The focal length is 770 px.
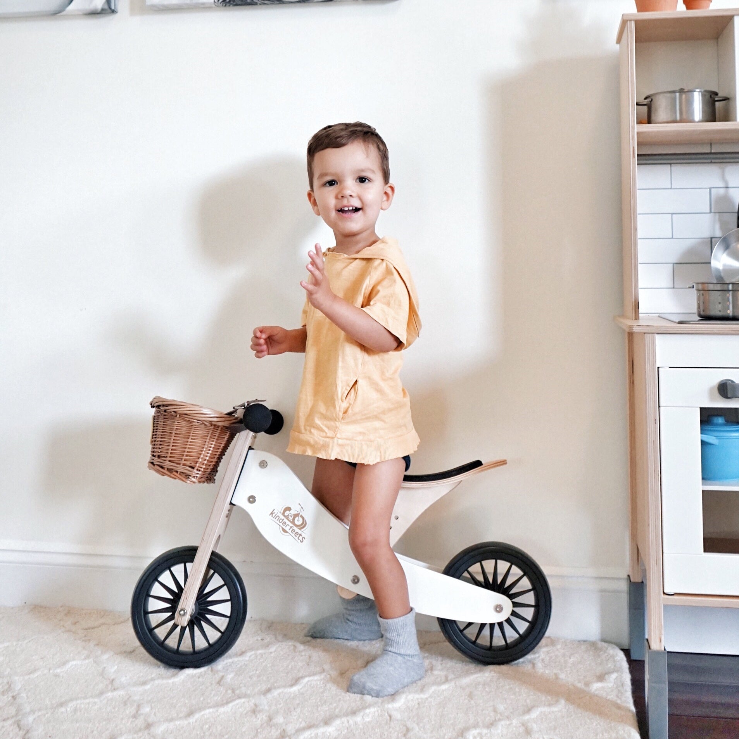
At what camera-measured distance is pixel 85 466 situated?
207 centimetres

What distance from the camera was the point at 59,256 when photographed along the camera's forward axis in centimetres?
205

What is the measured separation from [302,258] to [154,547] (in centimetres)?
87

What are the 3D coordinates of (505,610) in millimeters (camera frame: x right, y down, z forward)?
(305, 541, 1721)

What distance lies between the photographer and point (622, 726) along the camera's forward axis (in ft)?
4.82

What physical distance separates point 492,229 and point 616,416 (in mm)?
550

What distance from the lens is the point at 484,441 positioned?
6.32ft

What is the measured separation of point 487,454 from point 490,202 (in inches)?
24.6

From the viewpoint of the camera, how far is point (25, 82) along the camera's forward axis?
2045mm

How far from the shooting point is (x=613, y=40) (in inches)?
72.6

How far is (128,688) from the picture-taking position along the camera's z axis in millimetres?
1621

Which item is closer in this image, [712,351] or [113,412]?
[712,351]

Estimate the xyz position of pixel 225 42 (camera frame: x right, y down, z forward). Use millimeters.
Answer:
(-370, -836, 1966)

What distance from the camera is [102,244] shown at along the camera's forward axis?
6.67 ft

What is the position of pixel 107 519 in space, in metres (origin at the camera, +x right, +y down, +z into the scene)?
(-0.71, 0.41, 2.07)

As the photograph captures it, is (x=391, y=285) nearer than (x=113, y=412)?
Yes

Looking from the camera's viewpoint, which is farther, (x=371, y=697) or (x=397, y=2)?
(x=397, y=2)

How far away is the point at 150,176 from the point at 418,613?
1.31m

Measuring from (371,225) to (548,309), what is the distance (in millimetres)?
500

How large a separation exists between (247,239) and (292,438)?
0.58m

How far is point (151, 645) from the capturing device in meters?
1.71
